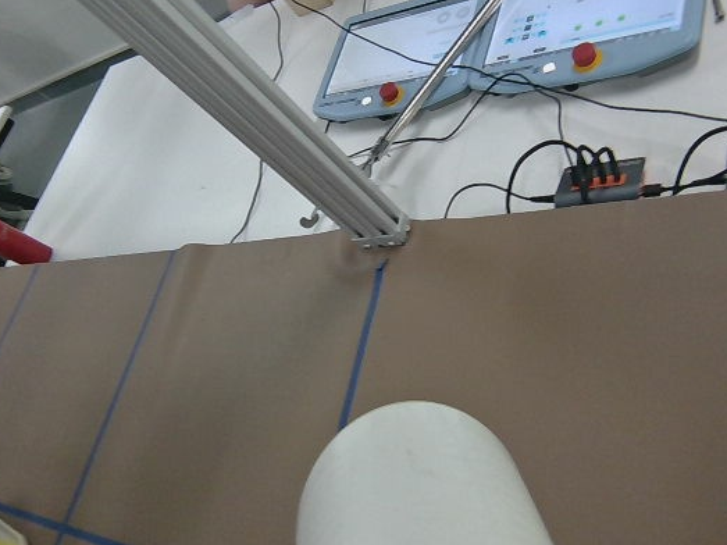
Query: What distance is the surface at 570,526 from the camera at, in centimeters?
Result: 49.9 centimeters
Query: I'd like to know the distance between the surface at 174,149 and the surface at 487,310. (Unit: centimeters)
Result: 92.9 centimeters
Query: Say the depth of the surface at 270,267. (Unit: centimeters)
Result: 82.9 centimeters
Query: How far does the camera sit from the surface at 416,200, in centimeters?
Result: 89.1 centimeters
